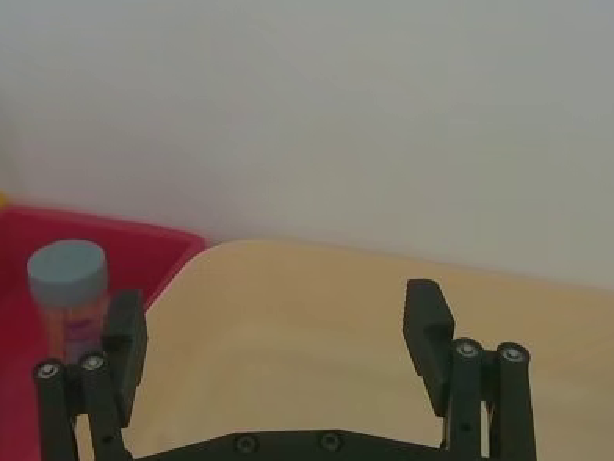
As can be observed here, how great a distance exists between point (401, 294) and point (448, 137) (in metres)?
0.11

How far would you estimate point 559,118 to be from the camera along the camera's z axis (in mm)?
354

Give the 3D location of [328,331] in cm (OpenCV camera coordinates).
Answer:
(1.4, 7.2, 45.2)

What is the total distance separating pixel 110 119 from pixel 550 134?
297 millimetres

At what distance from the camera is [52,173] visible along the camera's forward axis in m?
0.48

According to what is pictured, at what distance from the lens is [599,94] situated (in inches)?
13.45

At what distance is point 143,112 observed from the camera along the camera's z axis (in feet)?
1.42

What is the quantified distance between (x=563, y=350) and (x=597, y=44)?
0.624 feet

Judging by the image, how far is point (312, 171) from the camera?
417mm

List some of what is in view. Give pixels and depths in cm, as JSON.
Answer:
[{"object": "cream tub", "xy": [373, 330], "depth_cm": 44.3}]

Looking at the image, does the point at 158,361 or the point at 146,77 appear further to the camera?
the point at 146,77

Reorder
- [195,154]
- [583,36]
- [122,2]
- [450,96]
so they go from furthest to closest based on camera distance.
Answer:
[195,154] → [122,2] → [450,96] → [583,36]

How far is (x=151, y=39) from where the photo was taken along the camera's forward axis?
402mm

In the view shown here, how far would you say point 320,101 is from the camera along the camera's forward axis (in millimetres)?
391

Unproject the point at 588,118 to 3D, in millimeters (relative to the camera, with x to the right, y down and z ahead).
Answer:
(154, -62, 349)

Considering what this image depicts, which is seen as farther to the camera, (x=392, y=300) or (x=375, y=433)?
(x=392, y=300)

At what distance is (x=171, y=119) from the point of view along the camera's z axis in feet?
1.41

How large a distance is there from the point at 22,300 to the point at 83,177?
10.9 cm
